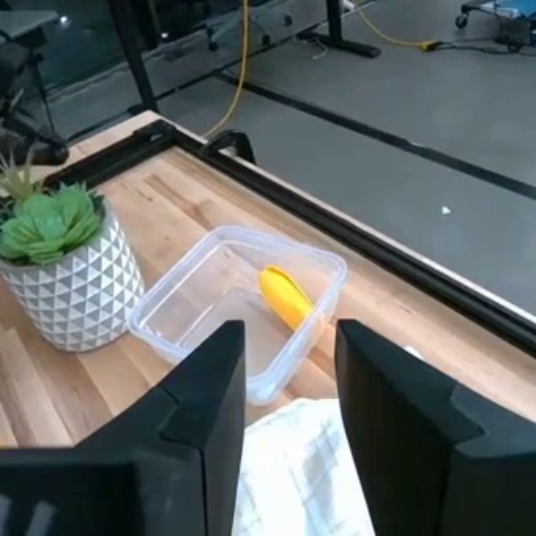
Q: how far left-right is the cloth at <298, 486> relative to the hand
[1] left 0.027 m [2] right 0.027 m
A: 2
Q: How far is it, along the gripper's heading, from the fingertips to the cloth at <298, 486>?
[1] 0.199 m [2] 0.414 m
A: 1
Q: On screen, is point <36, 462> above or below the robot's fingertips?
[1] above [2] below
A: 2
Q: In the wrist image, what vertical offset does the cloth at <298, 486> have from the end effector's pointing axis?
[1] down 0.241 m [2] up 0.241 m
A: 1
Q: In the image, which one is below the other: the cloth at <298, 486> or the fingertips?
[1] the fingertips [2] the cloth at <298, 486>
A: 2
